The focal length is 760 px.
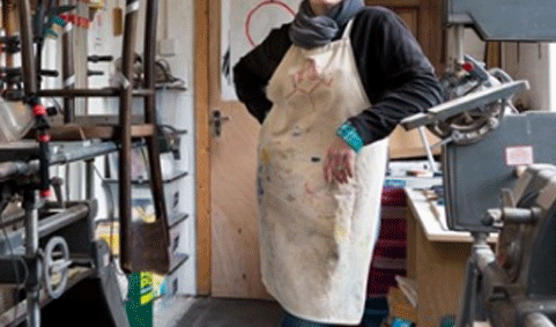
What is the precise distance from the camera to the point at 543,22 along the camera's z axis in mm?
1617

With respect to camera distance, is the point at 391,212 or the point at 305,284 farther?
the point at 391,212

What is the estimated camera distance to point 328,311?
2258 millimetres

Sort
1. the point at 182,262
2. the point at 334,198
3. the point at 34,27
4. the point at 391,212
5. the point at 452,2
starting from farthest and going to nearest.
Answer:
the point at 182,262, the point at 391,212, the point at 34,27, the point at 334,198, the point at 452,2

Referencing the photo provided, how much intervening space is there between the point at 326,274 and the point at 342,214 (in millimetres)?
185

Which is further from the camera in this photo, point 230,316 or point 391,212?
point 230,316

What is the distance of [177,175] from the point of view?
4294mm

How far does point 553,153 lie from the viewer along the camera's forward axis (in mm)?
1662

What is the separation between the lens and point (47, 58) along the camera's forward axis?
3336 millimetres

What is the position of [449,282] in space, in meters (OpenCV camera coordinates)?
(0.56, 0.39, 2.54)

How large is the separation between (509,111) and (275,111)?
841mm

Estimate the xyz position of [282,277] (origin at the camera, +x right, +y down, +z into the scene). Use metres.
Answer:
(0.01, 0.35, 2.32)

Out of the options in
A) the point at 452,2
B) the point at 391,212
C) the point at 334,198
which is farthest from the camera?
the point at 391,212

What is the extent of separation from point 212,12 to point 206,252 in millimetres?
1427

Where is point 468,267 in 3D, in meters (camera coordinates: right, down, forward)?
(0.38, 0.21, 1.56)

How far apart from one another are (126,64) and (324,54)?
0.59 m

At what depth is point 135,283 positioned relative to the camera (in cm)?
299

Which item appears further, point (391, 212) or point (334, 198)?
point (391, 212)

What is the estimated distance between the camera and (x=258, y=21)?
4418mm

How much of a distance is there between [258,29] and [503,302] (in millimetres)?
3406

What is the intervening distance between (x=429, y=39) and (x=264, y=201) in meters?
2.31

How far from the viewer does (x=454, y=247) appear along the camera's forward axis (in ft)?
8.26

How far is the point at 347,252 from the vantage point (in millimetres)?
2257
